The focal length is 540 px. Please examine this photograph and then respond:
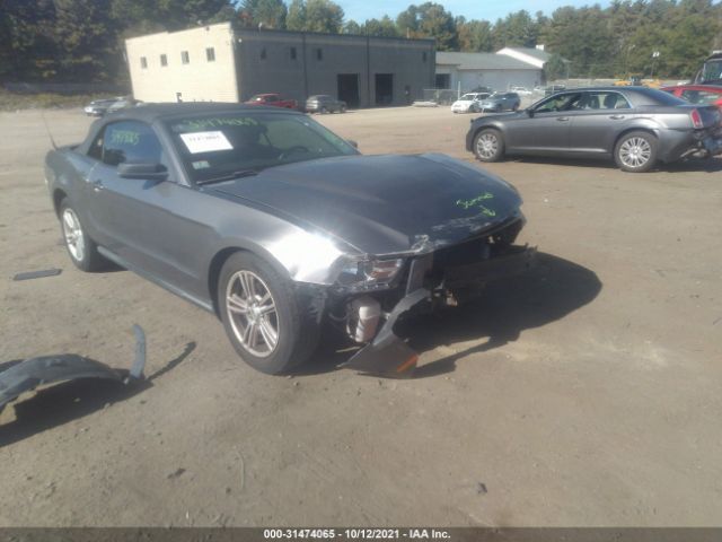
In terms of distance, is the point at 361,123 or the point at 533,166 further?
the point at 361,123

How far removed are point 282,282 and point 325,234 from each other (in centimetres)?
36

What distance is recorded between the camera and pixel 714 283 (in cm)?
455

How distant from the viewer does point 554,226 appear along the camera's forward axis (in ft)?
21.0

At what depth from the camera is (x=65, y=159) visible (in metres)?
5.22

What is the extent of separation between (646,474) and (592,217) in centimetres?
482

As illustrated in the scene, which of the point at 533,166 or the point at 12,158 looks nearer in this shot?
the point at 533,166

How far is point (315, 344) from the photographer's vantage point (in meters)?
3.15

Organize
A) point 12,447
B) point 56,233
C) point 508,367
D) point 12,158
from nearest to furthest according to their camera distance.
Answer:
point 12,447
point 508,367
point 56,233
point 12,158

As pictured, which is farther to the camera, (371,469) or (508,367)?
(508,367)

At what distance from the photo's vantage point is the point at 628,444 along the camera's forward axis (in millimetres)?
2637

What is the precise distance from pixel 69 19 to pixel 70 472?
244 ft

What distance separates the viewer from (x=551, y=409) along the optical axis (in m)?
2.92

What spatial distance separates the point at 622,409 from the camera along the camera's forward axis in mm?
2904

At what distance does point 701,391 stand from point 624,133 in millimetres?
7485

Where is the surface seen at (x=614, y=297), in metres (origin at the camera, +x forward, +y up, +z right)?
(4.34, -0.21, 2.03)

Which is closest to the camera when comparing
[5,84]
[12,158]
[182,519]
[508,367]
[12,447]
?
[182,519]

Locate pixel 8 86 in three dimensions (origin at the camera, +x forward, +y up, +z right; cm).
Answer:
(5622, 1915, -3660)

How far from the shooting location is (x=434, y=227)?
309cm

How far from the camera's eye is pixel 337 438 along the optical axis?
2.76 m

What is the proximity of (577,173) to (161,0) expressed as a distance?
7780cm

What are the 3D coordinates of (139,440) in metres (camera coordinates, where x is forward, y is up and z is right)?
(2.79, -0.88, -1.14)

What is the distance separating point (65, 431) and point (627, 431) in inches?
115
